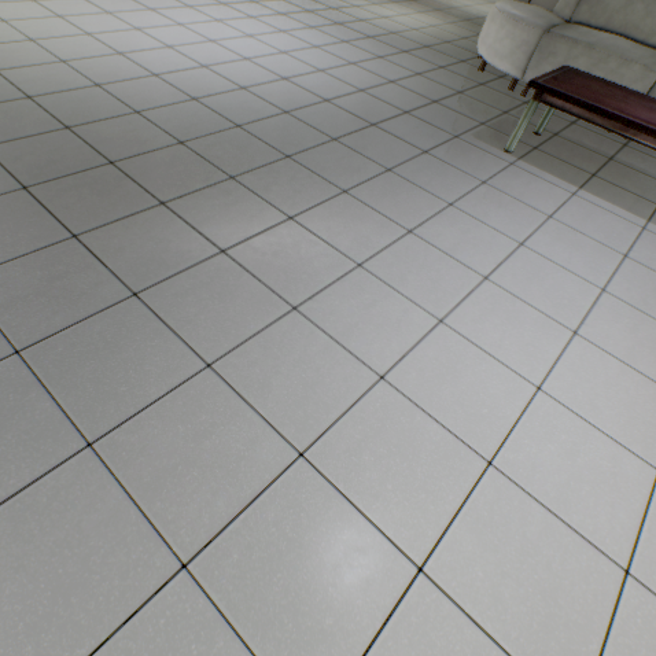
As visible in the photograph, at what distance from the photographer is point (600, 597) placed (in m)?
1.47

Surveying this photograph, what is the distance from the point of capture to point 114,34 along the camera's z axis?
380cm

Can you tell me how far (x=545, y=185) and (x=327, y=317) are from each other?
2.35m

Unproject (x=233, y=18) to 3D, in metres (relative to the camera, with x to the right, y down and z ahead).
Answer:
(-1.07, -3.48, 4.77)

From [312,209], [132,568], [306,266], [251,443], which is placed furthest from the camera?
[312,209]

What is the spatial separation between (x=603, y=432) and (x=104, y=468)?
1.92 metres

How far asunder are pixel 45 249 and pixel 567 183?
141 inches

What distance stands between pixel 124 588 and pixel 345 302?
140cm

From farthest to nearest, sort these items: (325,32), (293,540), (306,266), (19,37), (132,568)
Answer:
1. (325,32)
2. (19,37)
3. (306,266)
4. (293,540)
5. (132,568)

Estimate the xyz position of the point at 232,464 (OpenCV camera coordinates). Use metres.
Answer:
(-0.33, 0.46, 1.46)

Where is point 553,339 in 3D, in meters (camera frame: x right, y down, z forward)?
(1.08, 0.05, 2.24)

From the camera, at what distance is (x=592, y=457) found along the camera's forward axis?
1.82 meters

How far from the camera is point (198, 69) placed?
11.9 ft

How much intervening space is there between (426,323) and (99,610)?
64.9 inches

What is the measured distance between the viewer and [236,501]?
1389mm

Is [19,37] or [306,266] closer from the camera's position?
[306,266]

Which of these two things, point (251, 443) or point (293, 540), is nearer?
point (293, 540)

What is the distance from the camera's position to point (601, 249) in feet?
9.61

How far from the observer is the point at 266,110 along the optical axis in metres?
3.35

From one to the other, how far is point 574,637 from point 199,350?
1519mm

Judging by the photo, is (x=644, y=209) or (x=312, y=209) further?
(x=644, y=209)

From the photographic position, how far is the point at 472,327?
218 centimetres

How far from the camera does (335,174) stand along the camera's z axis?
2.89 meters
